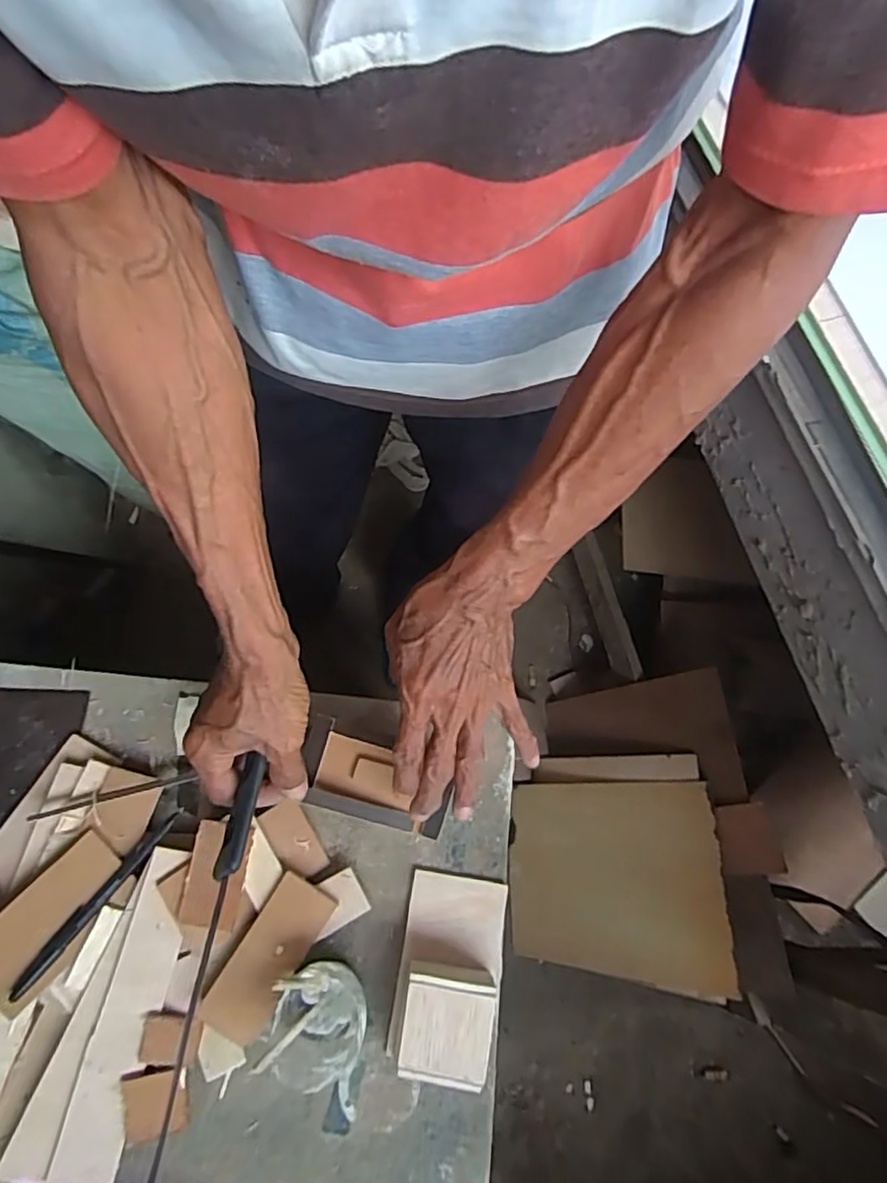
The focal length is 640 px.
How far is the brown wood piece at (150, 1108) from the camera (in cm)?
44.1
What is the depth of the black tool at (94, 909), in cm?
45.6
